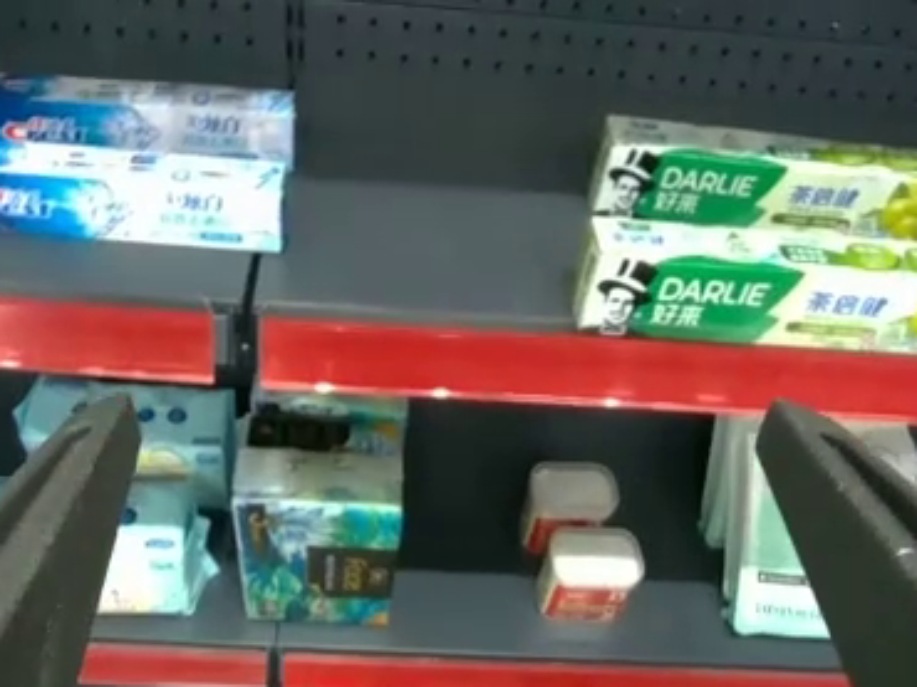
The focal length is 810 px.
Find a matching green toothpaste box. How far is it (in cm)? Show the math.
Position in the image: (710, 283)
Edge pixels: (788, 343), (795, 234)
Apparent size = sqrt((795 - 788)^2 + (343 - 234)^2) = 109 px
Actual size: about 5.8 cm
Depth = focal length * actual size / apparent size = 810 * 5.8 / 109 = 43.1 cm
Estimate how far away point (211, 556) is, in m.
0.797
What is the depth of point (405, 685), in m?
0.756
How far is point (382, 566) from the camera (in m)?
0.686
